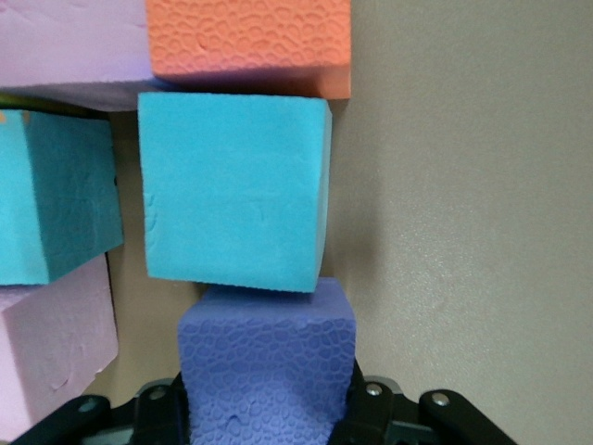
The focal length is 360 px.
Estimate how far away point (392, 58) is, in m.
0.154
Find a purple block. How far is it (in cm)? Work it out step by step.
Position in the image: (266, 354)
Endpoints: (181, 361), (353, 361)
Size in pixels = 353 − 181 = 172 px
Real size ≈ 5.6 cm
Distance from the camera = focal length × real size / size in pixels = 360 × 5.6 / 172 = 11.7 cm
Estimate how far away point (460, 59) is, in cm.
15.1
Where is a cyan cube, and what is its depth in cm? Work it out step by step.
Position in the image: (235, 166)
Endpoints: (227, 284), (236, 96)
Size in pixels = √((236 − 227)² + (284 − 96)²) = 188 px
Real size ≈ 5.9 cm
Distance from the camera = focal length × real size / size in pixels = 360 × 5.9 / 188 = 11.3 cm
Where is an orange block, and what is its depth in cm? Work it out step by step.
Position in the image: (264, 46)
Endpoints: (150, 49), (350, 49)
Size in pixels = 350 − 150 = 200 px
Real size ≈ 5.8 cm
Distance from the camera = focal length × real size / size in pixels = 360 × 5.8 / 200 = 10.4 cm
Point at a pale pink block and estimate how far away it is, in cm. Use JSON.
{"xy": [58, 338], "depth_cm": 15.2}
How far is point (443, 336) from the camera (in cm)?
17.6
